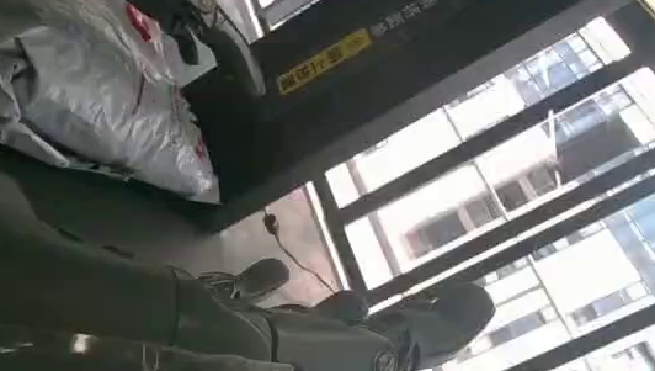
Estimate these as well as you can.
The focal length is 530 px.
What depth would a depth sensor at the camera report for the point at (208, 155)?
0.471 meters.
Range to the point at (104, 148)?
0.332 meters.
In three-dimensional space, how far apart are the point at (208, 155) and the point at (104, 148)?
0.143 meters.
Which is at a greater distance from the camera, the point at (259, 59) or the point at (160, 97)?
The point at (259, 59).
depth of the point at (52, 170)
0.335 meters.
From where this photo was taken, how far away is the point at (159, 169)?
0.376 meters.
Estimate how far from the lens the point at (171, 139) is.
0.376 meters.
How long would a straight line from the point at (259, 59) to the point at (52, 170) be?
0.208 meters.
